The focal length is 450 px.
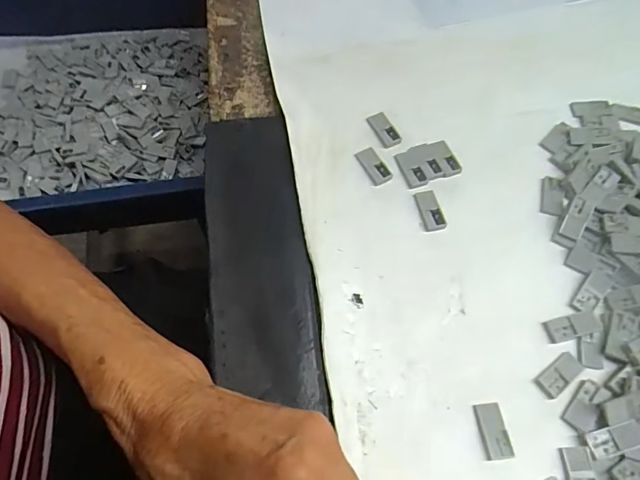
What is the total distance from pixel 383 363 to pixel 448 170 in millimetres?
139

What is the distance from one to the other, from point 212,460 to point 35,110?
0.51m

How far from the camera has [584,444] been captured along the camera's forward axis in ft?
0.78

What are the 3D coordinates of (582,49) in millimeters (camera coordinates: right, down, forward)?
(221, -161, 375)

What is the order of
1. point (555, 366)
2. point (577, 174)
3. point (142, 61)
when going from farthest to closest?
point (142, 61), point (577, 174), point (555, 366)

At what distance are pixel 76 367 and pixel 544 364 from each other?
0.24 m

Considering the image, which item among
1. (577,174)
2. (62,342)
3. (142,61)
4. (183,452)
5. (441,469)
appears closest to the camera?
(183,452)

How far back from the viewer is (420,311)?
268 mm

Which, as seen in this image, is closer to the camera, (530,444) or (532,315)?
(530,444)

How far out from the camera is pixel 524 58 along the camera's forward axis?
0.35 m

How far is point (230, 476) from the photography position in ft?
0.51

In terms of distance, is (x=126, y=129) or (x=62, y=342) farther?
(x=126, y=129)

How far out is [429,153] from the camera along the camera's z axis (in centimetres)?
31.0

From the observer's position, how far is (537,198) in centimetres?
30.4

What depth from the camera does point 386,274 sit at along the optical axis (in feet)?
0.90

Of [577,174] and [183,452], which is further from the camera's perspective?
[577,174]

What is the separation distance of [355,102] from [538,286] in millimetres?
179

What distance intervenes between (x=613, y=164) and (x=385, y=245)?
0.17m

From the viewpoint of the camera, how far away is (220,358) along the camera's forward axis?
0.23 metres

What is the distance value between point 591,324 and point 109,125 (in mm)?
479

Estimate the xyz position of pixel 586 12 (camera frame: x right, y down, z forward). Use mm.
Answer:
(236, -201, 395)

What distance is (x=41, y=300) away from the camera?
0.713ft

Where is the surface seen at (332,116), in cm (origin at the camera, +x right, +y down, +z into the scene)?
(0.9, -9.0, 32.6)
